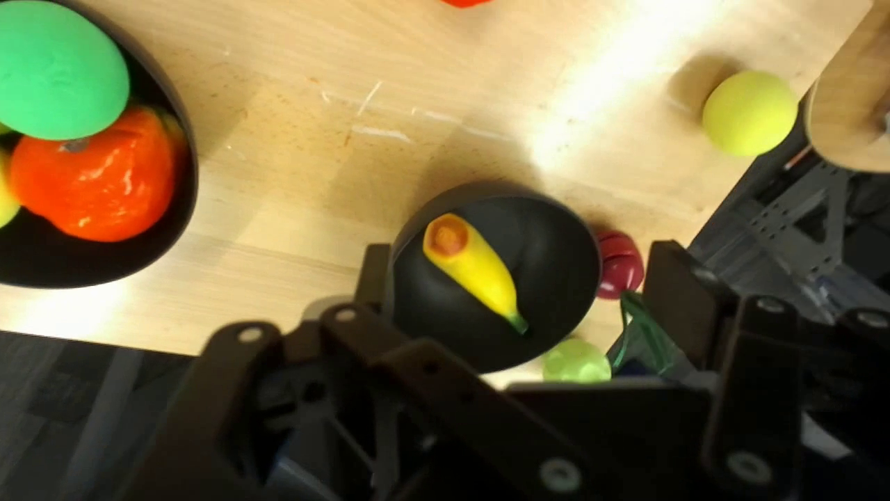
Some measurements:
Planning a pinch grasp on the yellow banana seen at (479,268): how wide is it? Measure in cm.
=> Approximately 3.5 centimetres
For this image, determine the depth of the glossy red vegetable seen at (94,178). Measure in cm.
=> Approximately 26.6 centimetres
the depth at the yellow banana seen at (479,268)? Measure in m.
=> Approximately 0.364 metres
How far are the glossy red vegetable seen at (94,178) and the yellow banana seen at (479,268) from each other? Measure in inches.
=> Approximately 9.2 inches
